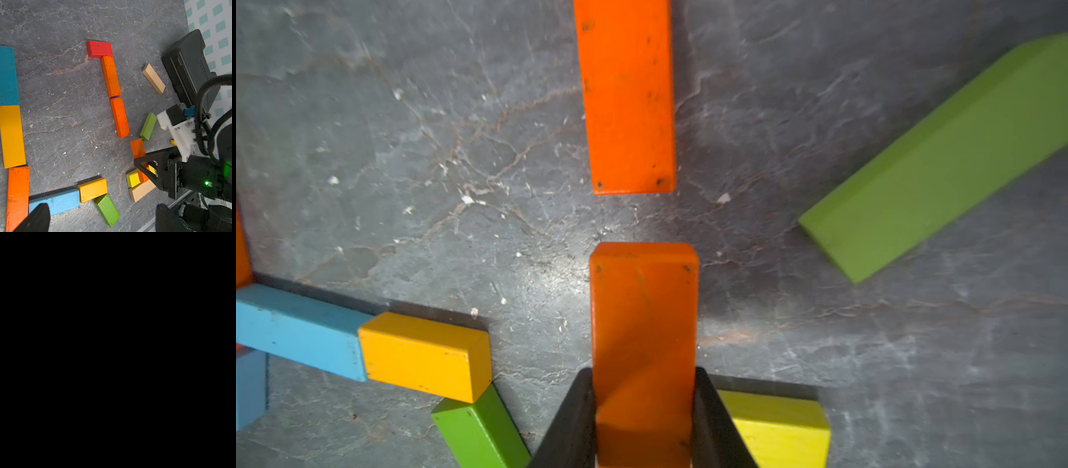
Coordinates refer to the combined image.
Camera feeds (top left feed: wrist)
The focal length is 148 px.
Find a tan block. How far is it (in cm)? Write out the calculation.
Location: (153, 79)
Edges: (144, 66), (163, 92)
Apparent span = √((163 − 144)² + (92 − 66)²) = 32 px
True span ≈ 9.6 cm
Distance from the camera = focal length × true span / apparent span = 148 × 9.6 / 32 = 44.4 cm
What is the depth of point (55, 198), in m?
0.254
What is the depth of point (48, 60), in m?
0.285
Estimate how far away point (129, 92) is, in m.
0.393
